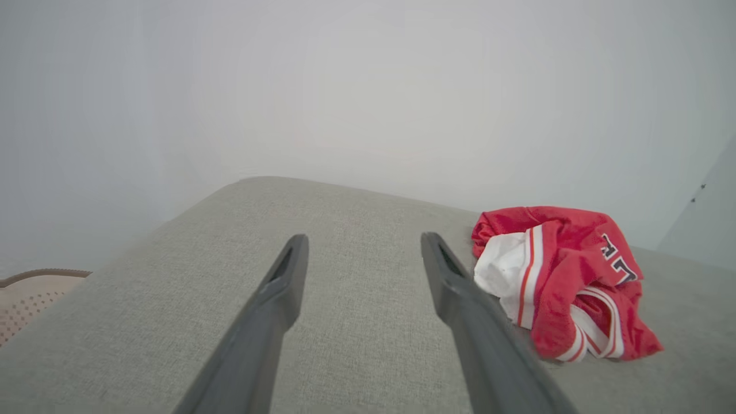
Quick one: depth of point column 202, row 126?

That's 68.2 cm.

Kindly provide the distance between point column 466, row 184 and point column 604, row 233.

I get 40.6 cm.

Let me know the depth of point column 470, row 332.

6.5 cm.

How far is point column 77, row 116 from me, looking through this camera?

Point column 77, row 116 sits about 56.2 cm away.

Depth of point column 466, row 184 from the viewer?

It's about 69.2 cm away.

At what distance from the camera does point column 291, row 72 appear?

Estimated at 61.3 cm.

Could you figure out which of point column 650, row 118 and point column 604, row 233 is farther away?

Point column 650, row 118 is deeper.

What is the distance between point column 77, row 116 and point column 650, row 118, measured point to point?

I'd say 124.4 cm.

